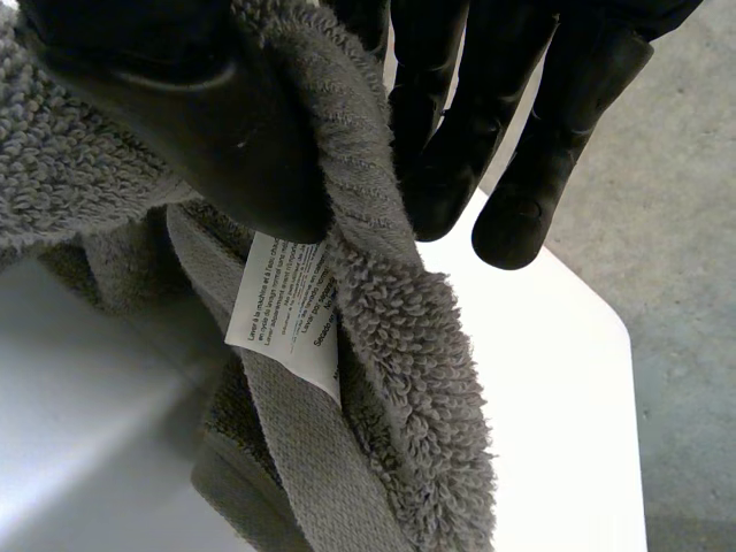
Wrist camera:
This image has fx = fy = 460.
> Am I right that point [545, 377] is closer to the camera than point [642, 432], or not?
Yes
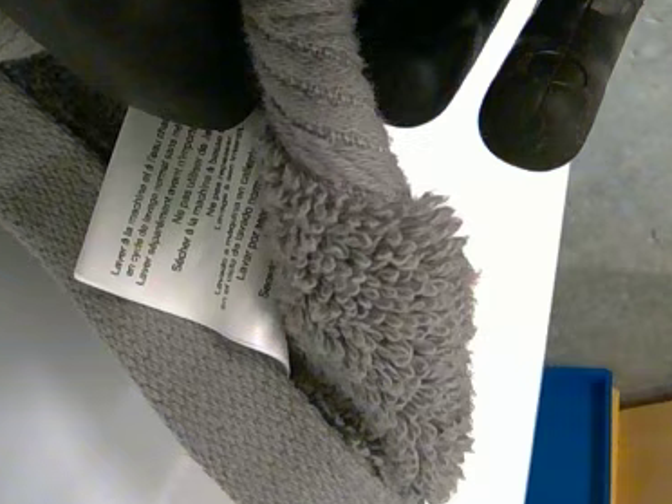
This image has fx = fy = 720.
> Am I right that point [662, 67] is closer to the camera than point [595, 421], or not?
Yes
